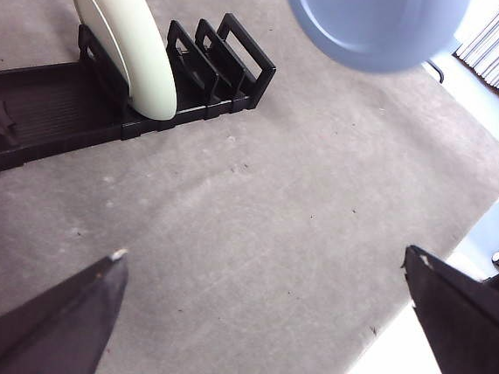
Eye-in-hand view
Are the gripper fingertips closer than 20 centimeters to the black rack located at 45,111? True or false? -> false
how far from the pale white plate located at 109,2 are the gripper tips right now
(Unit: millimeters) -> 299 millimeters
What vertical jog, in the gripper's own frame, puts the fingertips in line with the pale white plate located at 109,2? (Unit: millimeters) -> 82 millimeters up
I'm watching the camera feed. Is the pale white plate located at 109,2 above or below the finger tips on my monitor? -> above
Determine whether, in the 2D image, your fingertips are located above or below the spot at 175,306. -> above
